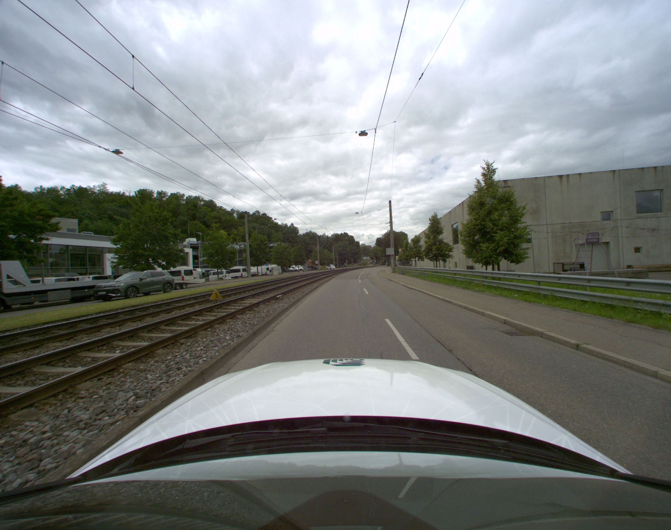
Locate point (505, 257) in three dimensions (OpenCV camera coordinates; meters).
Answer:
(9.26, -0.36, 14.06)

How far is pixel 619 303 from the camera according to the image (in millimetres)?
5999

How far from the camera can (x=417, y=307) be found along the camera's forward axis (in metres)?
8.92

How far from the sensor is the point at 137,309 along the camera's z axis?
9769 millimetres

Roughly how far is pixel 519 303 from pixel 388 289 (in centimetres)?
805

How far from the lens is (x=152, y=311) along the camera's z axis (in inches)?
341

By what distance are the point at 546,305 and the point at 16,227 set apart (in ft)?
91.7

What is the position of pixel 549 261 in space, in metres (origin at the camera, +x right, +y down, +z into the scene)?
(15.99, -0.15, 19.15)

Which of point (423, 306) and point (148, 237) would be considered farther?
point (148, 237)

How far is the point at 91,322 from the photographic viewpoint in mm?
7968

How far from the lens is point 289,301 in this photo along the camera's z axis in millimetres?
10238

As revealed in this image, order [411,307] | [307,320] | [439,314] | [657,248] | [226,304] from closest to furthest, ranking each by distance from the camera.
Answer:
[307,320] → [439,314] → [411,307] → [226,304] → [657,248]

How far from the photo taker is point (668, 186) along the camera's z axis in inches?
708

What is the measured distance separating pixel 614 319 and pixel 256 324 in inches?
323

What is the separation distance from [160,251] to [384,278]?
2343cm

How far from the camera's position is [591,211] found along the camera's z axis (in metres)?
18.7

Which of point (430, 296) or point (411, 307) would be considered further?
point (430, 296)

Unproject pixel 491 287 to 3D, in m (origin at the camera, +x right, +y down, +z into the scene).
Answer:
(7.44, 1.18, 12.34)

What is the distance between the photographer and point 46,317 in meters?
8.03

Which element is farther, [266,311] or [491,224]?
[491,224]

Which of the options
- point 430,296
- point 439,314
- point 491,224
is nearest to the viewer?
point 439,314

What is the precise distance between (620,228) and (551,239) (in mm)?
4568

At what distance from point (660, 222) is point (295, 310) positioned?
87.7 feet
